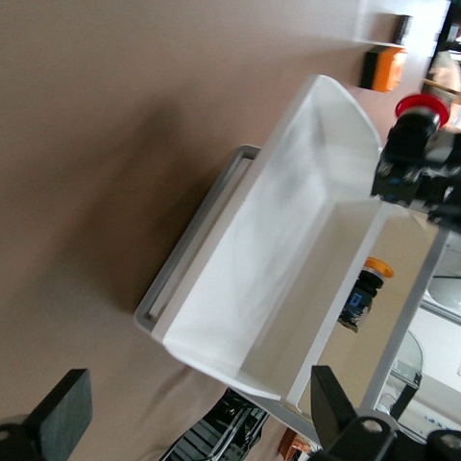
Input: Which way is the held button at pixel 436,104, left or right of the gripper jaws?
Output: My answer: right.
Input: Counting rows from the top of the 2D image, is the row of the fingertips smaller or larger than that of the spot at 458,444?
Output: The row number is smaller for the fingertips.
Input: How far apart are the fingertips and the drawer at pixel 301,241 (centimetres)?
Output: Around 29.1 centimetres, I'd say.
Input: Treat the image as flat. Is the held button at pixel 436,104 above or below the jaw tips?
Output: The held button at pixel 436,104 appears above the jaw tips in the image.
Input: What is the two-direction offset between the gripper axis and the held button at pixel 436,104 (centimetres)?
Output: You'd move 19.4 centimetres to the right and 16.2 centimetres up.
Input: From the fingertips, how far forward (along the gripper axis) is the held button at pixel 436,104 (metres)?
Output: 0.175 metres more.
